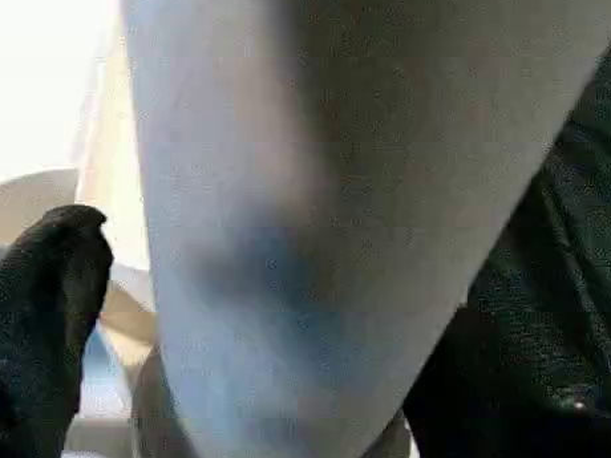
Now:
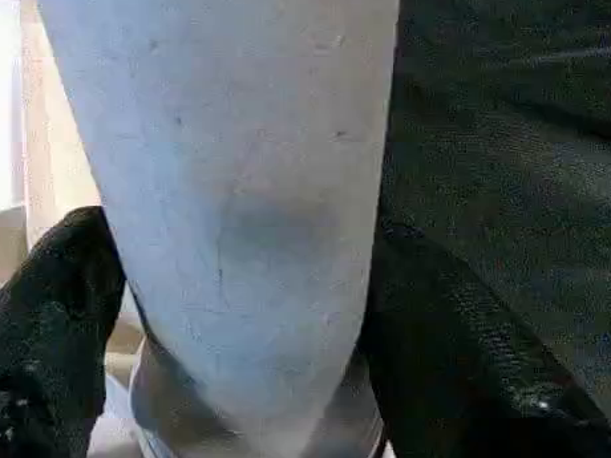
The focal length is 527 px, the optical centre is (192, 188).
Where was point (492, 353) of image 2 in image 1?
on the gripper
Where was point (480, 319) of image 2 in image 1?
on the gripper
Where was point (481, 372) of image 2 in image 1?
on the gripper
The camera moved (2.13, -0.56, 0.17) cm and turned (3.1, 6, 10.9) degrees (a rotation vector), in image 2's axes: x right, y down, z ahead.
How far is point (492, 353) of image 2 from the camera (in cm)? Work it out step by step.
In image 1: it moves with the camera, so can't triangulate
Depth ~ 6.3 cm
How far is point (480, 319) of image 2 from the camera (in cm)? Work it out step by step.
In image 1: it moves with the camera, so can't triangulate
Depth ~ 6.8 cm
